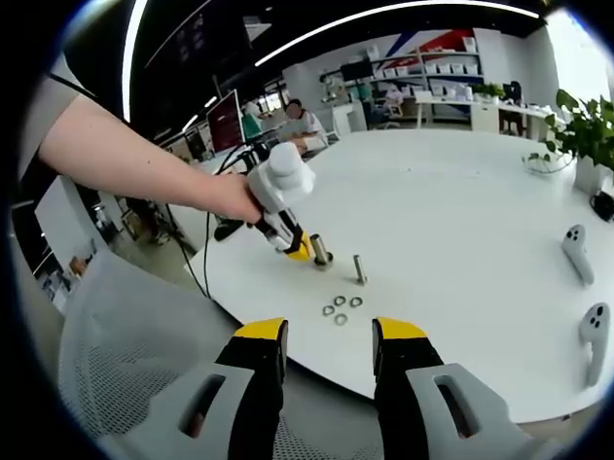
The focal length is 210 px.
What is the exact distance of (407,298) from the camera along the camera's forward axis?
26.1 centimetres

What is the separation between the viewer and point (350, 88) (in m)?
3.581

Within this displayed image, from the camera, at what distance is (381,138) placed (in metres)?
0.923

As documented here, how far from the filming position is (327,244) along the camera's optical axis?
419 millimetres

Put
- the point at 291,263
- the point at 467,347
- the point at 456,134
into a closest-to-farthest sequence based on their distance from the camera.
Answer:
the point at 467,347
the point at 291,263
the point at 456,134

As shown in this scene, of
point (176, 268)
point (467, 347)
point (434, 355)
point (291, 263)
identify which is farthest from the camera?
point (176, 268)

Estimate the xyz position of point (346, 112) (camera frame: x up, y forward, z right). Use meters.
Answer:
(2.269, 3.452, 0.734)

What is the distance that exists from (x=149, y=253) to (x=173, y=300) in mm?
3816

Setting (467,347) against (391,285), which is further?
(391,285)

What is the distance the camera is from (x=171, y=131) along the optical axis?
4.292 metres

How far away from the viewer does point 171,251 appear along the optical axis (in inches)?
104.63

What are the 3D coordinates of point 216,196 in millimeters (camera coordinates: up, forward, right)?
(42, 242, -115)

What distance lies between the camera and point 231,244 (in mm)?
555

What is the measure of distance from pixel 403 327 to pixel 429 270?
24.4 cm

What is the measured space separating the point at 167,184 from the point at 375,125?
457.4 centimetres

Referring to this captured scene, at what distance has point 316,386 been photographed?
20.7 centimetres

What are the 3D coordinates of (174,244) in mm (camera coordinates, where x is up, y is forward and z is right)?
(-232, 2822, -2137)

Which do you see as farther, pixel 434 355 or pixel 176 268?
pixel 176 268

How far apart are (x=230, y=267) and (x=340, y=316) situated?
0.301 m

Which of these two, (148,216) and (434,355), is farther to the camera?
(148,216)

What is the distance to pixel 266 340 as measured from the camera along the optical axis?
0.082m

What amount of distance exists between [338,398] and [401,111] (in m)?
5.078

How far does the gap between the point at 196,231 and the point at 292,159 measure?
2.190 m
